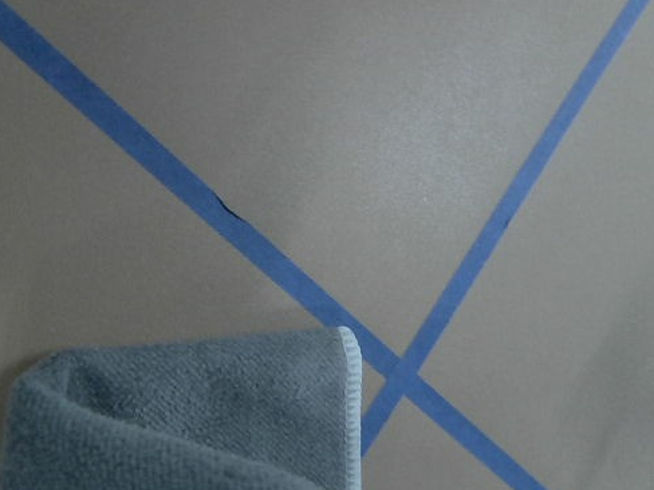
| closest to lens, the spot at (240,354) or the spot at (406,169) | the spot at (240,354) |
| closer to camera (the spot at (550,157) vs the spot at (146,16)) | the spot at (146,16) |
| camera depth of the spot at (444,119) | 0.266 m |
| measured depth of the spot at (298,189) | 0.236 m |
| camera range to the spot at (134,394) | 0.197 m |
